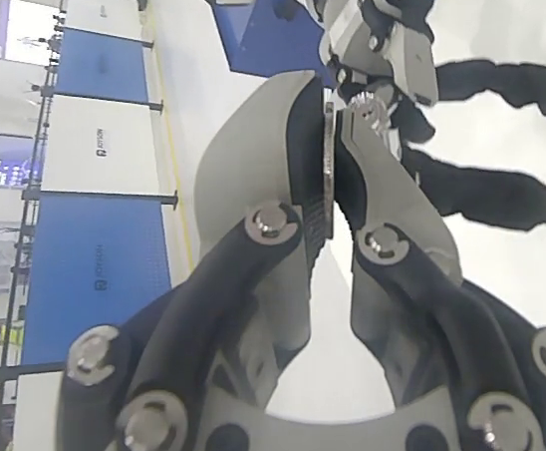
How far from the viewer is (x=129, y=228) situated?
388.6cm

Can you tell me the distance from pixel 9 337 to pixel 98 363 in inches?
143.79

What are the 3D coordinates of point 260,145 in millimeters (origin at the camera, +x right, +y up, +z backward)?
(-3, 18, -110)

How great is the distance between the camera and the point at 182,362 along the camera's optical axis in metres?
0.07

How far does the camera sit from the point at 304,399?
87.28 inches

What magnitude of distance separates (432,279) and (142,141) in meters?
4.79

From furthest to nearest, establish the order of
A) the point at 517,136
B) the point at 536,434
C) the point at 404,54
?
1. the point at 517,136
2. the point at 404,54
3. the point at 536,434

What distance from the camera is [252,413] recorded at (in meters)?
0.07

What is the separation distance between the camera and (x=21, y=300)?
3404 mm

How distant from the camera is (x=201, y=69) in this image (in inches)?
153.62

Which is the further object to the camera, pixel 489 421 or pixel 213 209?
pixel 213 209

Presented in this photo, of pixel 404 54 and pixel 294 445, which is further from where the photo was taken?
pixel 404 54

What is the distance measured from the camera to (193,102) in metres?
4.06

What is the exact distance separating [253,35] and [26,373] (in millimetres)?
2828

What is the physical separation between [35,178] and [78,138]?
0.57m

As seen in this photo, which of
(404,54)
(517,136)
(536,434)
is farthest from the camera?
(517,136)

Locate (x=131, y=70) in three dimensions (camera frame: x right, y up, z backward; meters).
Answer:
(-1.585, 1.695, -5.249)

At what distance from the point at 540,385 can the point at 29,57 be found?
715.3cm

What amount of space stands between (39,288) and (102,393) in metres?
3.62

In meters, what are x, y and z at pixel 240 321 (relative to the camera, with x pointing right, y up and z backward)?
(-0.005, -0.015, -0.083)

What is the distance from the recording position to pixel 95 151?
4356 mm

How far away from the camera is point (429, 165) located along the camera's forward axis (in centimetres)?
24.6

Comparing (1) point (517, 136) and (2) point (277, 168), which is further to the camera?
(1) point (517, 136)
